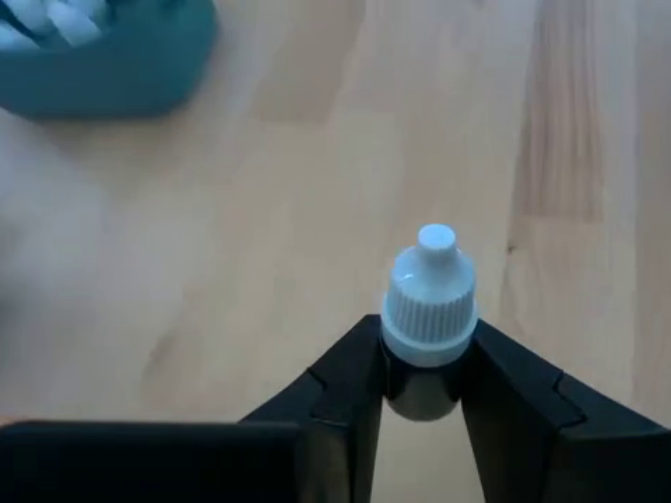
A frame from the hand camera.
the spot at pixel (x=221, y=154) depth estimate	23.9cm
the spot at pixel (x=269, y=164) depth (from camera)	22.8cm
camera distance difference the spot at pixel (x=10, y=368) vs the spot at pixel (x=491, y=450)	14.2cm
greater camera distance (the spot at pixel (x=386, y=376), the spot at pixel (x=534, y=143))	the spot at pixel (x=534, y=143)
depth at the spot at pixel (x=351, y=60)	24.2cm
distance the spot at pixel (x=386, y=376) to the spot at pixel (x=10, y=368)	20.8cm
